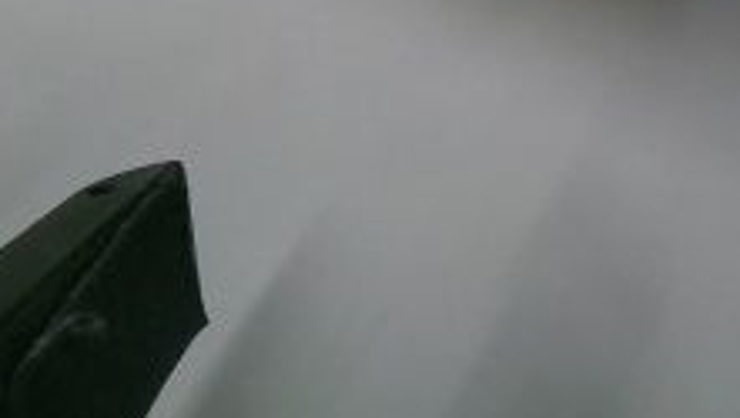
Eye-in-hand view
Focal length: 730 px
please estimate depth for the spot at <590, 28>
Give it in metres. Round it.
0.16 metres

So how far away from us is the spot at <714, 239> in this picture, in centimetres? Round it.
14 centimetres

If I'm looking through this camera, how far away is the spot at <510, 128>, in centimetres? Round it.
15 centimetres

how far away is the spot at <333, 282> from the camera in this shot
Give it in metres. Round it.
0.13 metres

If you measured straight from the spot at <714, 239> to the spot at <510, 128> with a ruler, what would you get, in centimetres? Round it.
5 centimetres

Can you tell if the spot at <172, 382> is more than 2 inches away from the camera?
Yes

